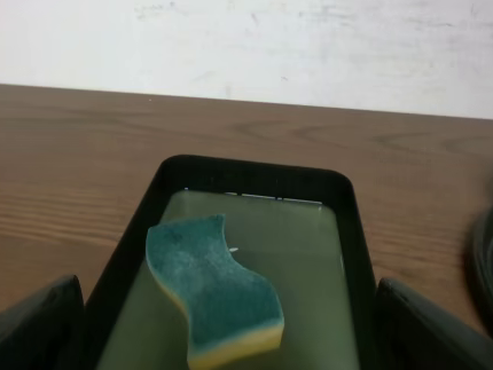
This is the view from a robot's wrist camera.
how much further does the gripper need to advance to be level with the green sponge
(A) 7.5 centimetres (B) 11.9 centimetres
Answer:
B
how much up/down does the arm need to go, in the tool frame, to face the green sponge straight on
(A) up by 12.2 centimetres (B) down by 12.2 centimetres
Answer:
B
